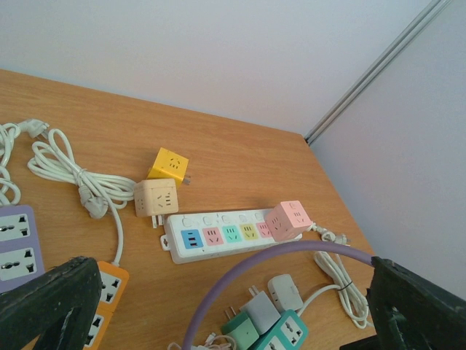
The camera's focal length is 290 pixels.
On a slide of this picture viewed from its reverse side, which way from the purple strip at (x=14, y=244) is the white adapter at (x=260, y=312), left or right?
[A] left
[B] right
=> A
If a second camera were placed far out along the first camera's view direction, facing back at it, which object would it see as closer, the purple strip at (x=14, y=244) or the white power strip at (x=218, y=237)?
[A] the white power strip
[B] the purple strip
=> A
Suppose each object is pasted where the other one was. Is the purple strip at (x=14, y=244) now to the right or left of the green adapter at (x=240, y=328)?
[A] left
[B] right
=> B
Suppose the photo is turned upside down. Does the green adapter at (x=240, y=328) end up nearer the top than the purple strip at (x=14, y=244)?
[A] no
[B] yes
=> B
